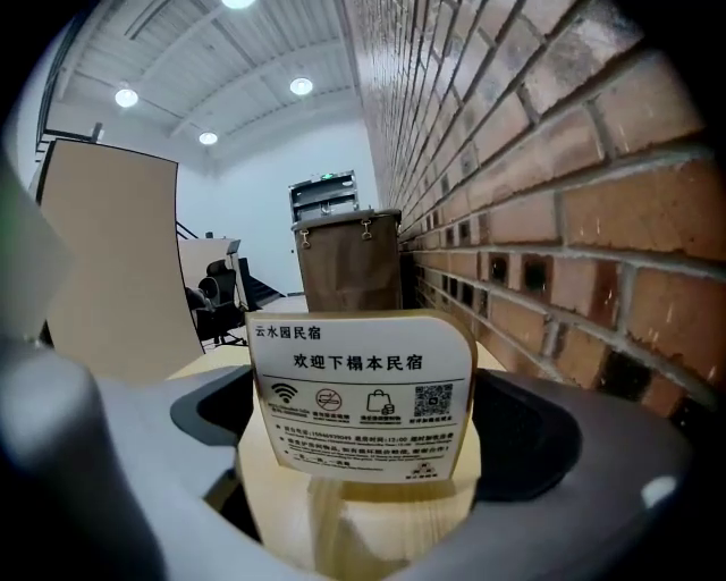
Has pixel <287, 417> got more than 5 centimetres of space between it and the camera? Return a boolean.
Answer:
True
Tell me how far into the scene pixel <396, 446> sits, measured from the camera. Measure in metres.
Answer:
0.068
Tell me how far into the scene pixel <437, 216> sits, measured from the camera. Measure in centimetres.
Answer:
43.4
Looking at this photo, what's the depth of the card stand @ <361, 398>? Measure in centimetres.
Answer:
7.2
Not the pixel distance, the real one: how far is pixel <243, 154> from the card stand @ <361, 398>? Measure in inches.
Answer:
279.3
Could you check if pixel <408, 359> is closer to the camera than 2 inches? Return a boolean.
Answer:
False
